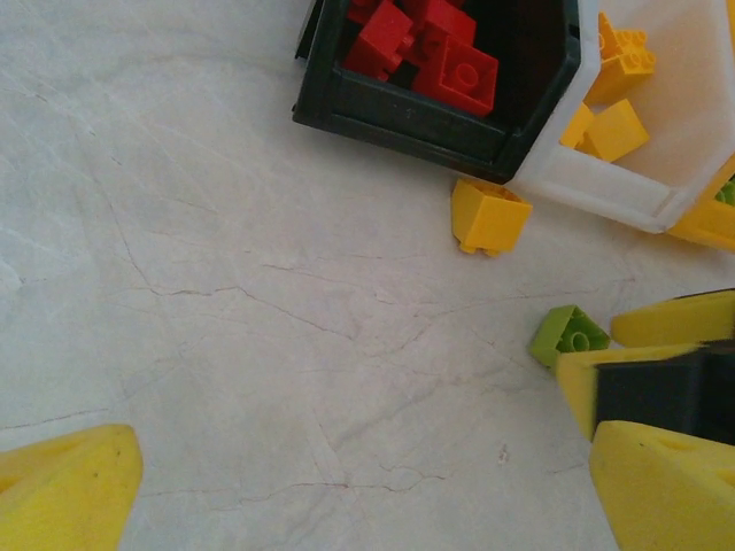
[request] Which of the green lego at (567,334) or the loose yellow lego at (489,215) has the larger y coordinate if y increases downward in the image?
[reply] the green lego
[request] Does a band rising from the image's bottom edge touch the loose yellow lego at (489,215) before it touches the green lego at (567,334)?
[reply] no
[request] Should the gripper head left in the camera's view if it wants to get sideways closer to the loose yellow lego at (489,215)?
[reply] no
